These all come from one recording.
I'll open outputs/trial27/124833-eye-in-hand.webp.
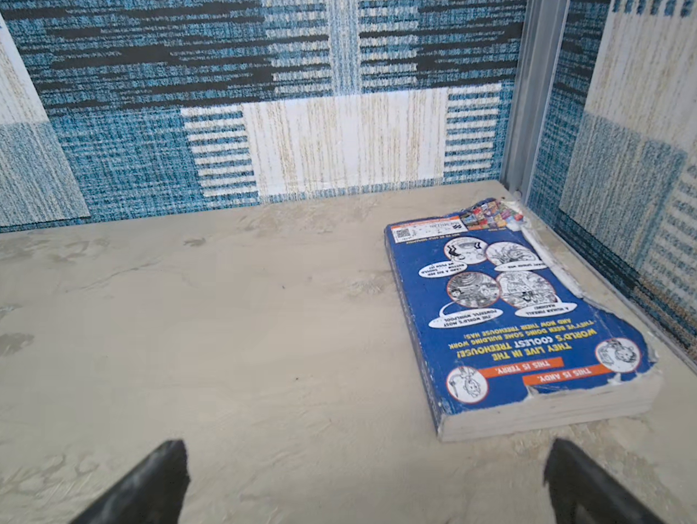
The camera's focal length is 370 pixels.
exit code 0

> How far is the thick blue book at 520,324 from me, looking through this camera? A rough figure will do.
about 24 cm
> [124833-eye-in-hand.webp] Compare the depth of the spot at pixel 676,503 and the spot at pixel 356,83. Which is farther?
the spot at pixel 356,83
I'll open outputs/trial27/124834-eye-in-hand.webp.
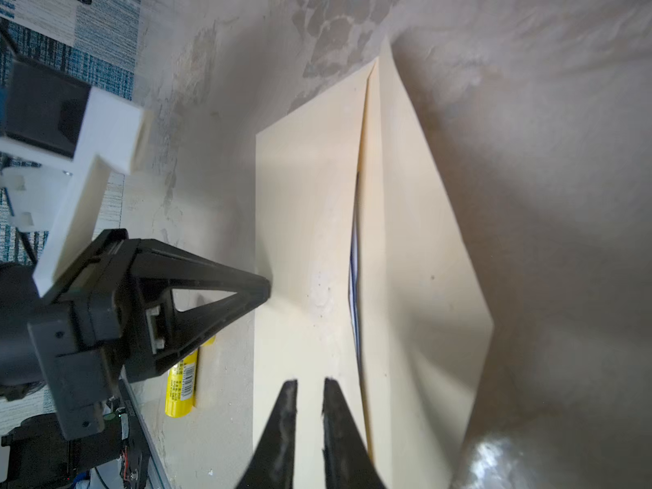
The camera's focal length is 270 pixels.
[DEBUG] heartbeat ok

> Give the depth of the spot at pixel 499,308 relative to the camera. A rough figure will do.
about 10 cm
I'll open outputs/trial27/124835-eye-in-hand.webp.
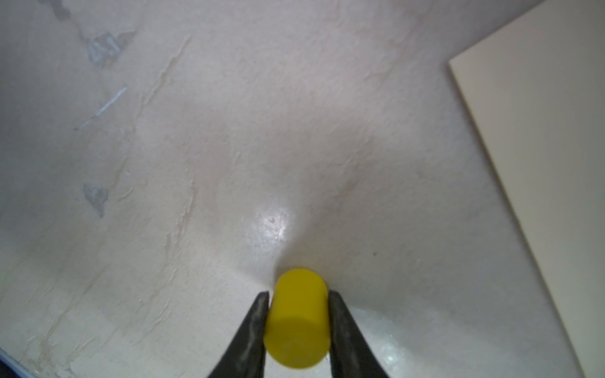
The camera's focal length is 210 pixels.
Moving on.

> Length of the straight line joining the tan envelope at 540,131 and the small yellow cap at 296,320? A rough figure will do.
about 10 cm
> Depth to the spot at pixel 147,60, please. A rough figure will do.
about 9 cm
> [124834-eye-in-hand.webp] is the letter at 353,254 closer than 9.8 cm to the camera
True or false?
false
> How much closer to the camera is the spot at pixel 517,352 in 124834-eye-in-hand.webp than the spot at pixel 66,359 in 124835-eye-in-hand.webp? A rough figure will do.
6 cm
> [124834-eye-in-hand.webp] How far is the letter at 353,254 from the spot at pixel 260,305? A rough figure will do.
about 9 cm
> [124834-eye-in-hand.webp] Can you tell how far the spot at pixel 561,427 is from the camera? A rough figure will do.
about 9 cm
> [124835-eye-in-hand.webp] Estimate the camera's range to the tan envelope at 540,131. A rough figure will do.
about 7 cm
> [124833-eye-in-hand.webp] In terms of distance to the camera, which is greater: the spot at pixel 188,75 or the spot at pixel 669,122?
the spot at pixel 188,75
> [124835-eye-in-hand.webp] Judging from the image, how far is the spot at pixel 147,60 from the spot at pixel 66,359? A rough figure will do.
about 21 cm
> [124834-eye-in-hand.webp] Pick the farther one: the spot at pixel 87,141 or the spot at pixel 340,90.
the spot at pixel 340,90
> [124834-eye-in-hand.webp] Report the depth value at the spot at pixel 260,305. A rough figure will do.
about 20 cm
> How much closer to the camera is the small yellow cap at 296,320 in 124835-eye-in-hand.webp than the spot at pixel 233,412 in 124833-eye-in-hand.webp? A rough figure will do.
16 cm
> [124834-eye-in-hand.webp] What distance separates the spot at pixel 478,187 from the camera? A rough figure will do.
about 11 cm
